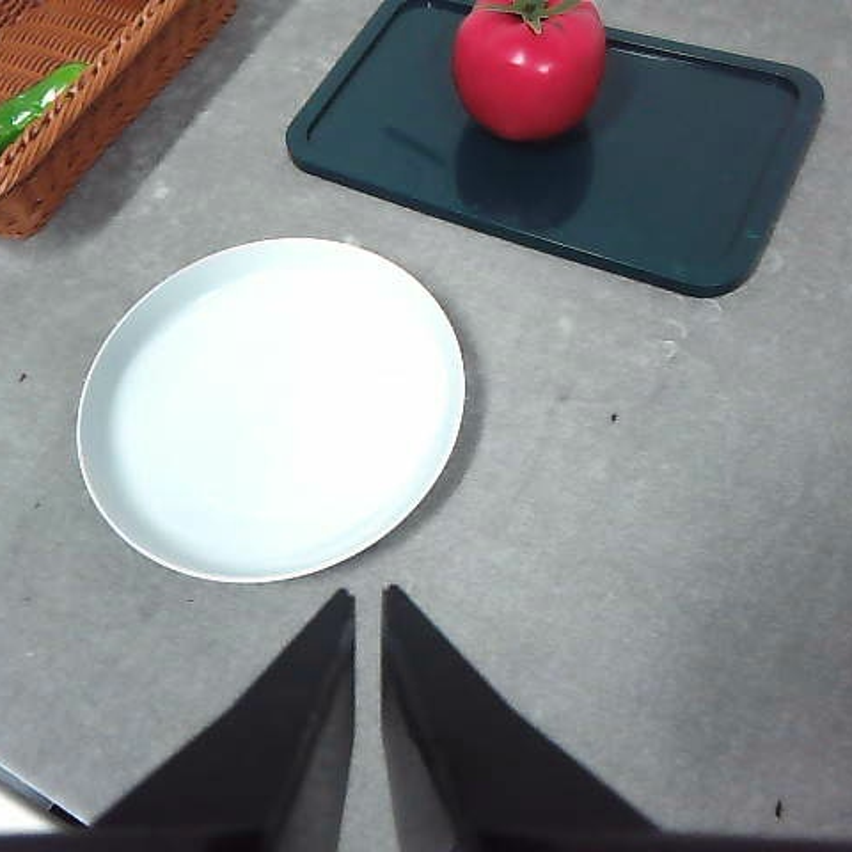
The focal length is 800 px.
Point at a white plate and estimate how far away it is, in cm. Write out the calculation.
Location: (268, 412)
Opposite edges: (135, 546), (407, 273)
Span in the image = √((407 - 135)² + (546 - 273)²) = 385 px
Real span ≈ 18.5 cm
Depth = focal length × real span / span in the image = 800 × 18.5 / 385 = 38.4 cm
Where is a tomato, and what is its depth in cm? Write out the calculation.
Location: (529, 57)
Opposite edges: (453, 71), (602, 71)
Span in the image = 602 - 453 = 149 px
Real span ≈ 7.6 cm
Depth = focal length × real span / span in the image = 800 × 7.6 / 149 = 40.8 cm
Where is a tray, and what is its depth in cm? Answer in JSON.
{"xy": [662, 194], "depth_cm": 42.0}
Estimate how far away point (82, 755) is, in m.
0.328
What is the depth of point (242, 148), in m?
0.484
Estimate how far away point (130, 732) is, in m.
0.330
